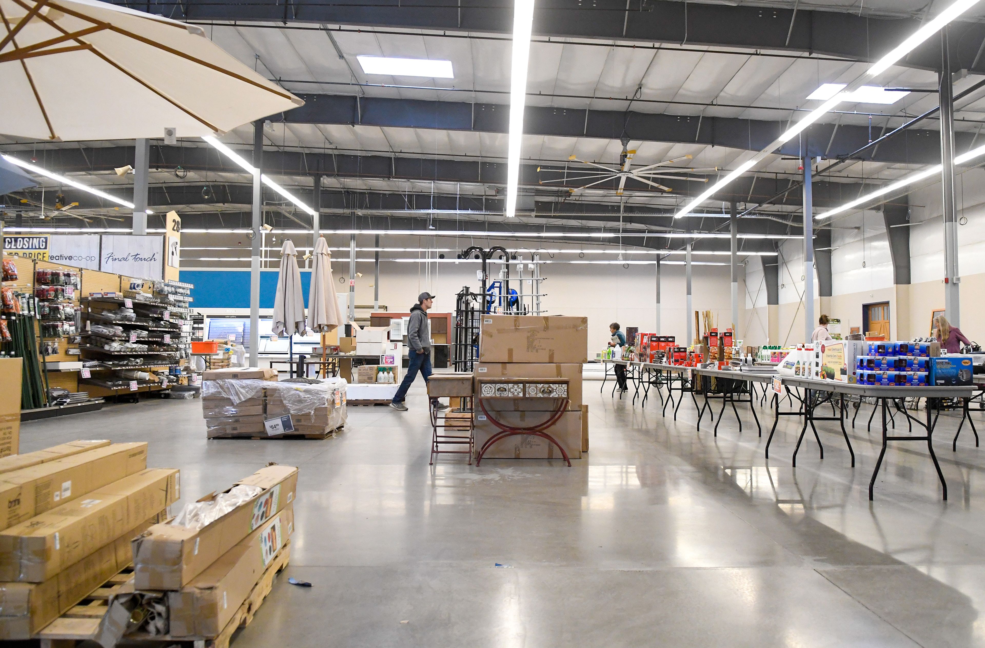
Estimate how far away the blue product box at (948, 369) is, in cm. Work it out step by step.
Edge pixels: (929, 370), (972, 370)
Physical span ≈ 28.5 cm
Span in the image = 972 - 929 = 43 px
Focal length ≈ 550 px
Distance = focal length · physical span / span in the image = 550 · 28.5 / 43 = 364.5 cm
